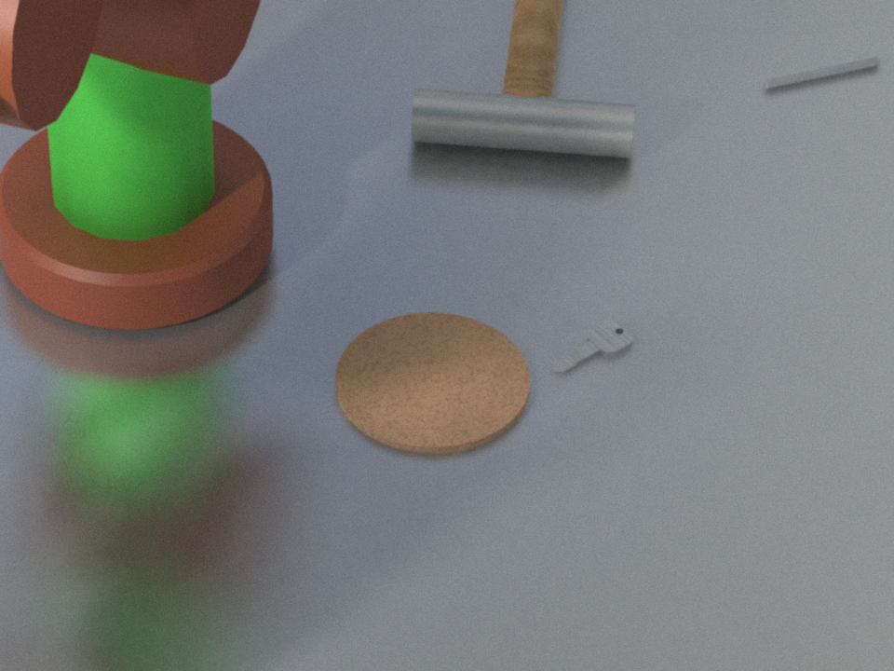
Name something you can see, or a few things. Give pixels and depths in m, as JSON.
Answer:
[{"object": "hammer", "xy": [525, 102], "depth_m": 1.711}]

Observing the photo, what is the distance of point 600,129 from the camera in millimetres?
1704

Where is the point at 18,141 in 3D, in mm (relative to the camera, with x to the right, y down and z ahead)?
(-215, -97, 1722)

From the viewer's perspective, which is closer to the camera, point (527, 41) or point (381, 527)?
point (381, 527)

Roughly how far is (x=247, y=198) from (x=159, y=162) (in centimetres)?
6.5

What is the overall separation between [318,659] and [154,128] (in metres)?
0.266

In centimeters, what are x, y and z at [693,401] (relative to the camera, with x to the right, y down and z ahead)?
(11.4, 3.0, 159.5)

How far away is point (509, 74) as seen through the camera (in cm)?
173.5

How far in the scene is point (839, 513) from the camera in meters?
1.543

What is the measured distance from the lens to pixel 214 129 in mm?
1677

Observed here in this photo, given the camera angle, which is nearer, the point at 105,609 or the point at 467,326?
the point at 105,609

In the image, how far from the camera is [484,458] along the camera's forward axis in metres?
1.565

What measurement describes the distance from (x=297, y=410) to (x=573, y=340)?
0.452 ft

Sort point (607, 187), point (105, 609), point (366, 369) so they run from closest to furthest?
point (105, 609) → point (366, 369) → point (607, 187)

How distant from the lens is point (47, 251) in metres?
1.610

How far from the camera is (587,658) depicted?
1.477 metres

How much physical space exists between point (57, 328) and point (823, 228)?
37.7cm

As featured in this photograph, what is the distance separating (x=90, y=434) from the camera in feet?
5.154
